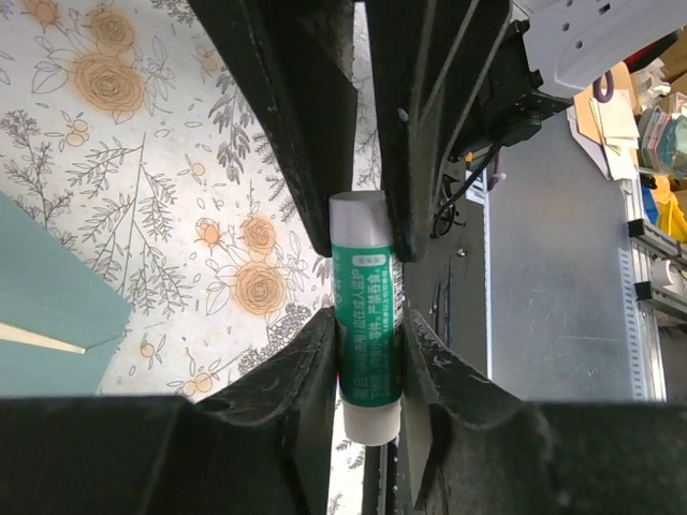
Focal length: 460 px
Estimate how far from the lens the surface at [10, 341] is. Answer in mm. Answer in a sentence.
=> It's 262 mm away.
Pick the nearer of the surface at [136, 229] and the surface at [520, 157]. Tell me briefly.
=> Closer: the surface at [136, 229]
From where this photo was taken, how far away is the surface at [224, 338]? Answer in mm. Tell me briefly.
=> Somewhere near 330 mm.
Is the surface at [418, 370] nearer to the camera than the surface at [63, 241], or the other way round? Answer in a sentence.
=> The surface at [418, 370] is in front.
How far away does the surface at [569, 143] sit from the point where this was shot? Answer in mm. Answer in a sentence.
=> The camera is 691 mm from the surface at [569, 143].
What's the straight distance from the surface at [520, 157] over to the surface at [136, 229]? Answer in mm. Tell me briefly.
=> Somewhere around 483 mm.
